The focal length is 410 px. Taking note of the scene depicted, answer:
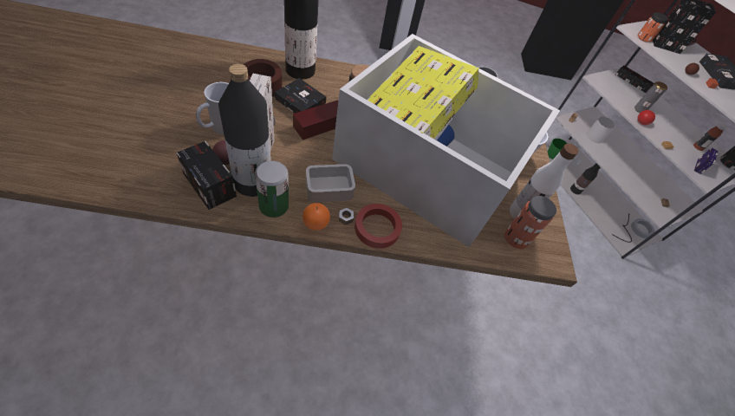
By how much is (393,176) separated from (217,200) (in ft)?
1.288

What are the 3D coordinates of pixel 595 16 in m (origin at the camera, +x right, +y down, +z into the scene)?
(1.348, -1.128, 2.402)

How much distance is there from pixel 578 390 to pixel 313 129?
139.0cm

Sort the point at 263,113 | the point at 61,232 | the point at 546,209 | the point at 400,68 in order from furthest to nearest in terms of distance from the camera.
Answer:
the point at 61,232
the point at 400,68
the point at 546,209
the point at 263,113

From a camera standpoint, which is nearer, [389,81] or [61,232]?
[389,81]

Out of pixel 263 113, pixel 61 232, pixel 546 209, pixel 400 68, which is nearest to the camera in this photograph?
pixel 263 113

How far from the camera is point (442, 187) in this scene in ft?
2.829

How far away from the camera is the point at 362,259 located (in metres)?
1.737

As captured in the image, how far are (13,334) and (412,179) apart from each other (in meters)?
1.467

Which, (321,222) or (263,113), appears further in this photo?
(321,222)

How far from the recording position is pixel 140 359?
54.77 inches

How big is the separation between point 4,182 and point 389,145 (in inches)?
32.28

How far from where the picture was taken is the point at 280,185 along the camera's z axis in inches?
32.30

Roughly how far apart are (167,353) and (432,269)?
1.063m

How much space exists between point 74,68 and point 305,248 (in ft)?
3.238

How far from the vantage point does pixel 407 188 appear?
93.1 centimetres

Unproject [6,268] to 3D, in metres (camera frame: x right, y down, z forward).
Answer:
(-1.332, 0.222, 1.502)

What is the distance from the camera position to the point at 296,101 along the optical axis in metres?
1.100

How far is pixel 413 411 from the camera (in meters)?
1.420

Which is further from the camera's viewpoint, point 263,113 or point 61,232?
point 61,232

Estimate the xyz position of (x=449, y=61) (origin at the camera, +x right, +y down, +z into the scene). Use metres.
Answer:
(0.181, -0.323, 0.900)

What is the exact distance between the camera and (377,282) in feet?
5.530

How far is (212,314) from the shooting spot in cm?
151.3
